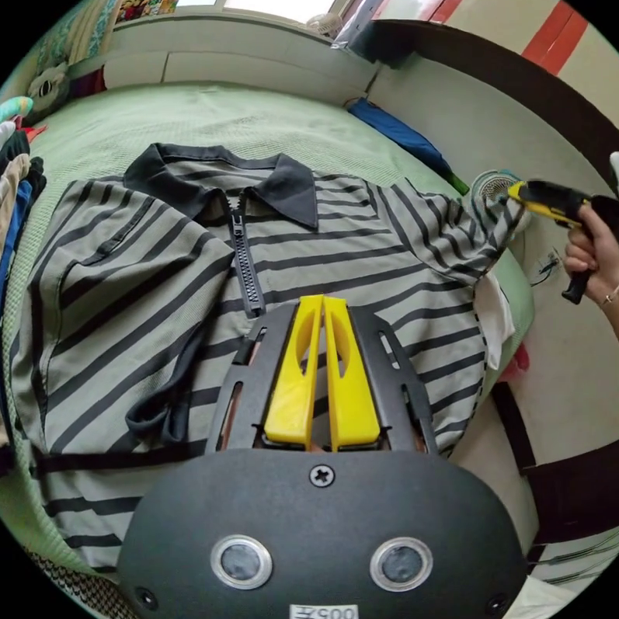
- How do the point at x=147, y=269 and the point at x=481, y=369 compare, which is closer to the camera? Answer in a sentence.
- Between the point at x=147, y=269 and the point at x=481, y=369, the one that comes first in depth is the point at x=147, y=269.
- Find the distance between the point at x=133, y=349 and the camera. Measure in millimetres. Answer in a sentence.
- The photo places the point at x=133, y=349 at a depth of 154 mm.
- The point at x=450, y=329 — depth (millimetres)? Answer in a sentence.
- The z-distance from the camera to the point at x=450, y=329 is 263 mm.
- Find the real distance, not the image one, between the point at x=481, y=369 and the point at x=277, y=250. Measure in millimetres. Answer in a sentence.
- The distance of the point at x=481, y=369 from the point at x=277, y=250 is about 327 mm.
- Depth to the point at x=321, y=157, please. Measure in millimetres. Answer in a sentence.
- The camera sees the point at x=321, y=157 at a depth of 455 mm.
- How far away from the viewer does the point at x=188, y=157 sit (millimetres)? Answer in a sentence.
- The camera sees the point at x=188, y=157 at a depth of 269 mm.
